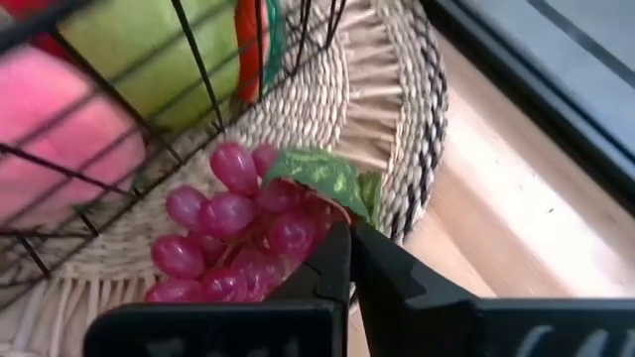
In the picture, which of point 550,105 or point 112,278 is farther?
point 550,105

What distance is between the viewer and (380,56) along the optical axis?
8.54 inches

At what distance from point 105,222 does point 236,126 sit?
8.9cm

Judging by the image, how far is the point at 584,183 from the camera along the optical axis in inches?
7.69

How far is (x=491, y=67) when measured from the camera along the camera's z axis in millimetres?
222

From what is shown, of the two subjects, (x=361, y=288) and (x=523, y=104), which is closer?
(x=361, y=288)

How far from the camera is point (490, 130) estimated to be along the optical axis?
20.6 centimetres

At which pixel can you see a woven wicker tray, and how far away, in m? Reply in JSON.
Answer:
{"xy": [397, 119], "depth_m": 0.200}

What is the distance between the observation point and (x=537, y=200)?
0.626ft

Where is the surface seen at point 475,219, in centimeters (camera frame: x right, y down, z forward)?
(8.8, 2.4, 18.5)

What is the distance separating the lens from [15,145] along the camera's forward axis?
0.348 ft

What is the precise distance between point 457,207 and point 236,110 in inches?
5.60

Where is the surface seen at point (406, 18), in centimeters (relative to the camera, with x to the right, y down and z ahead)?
(5.8, -11.3, 22.6)

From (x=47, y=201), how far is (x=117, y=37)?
0.245 feet

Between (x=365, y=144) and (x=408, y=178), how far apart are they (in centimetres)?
3.3

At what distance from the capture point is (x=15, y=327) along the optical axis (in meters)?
0.16

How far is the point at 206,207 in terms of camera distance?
0.15 meters

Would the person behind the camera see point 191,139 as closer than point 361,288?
No
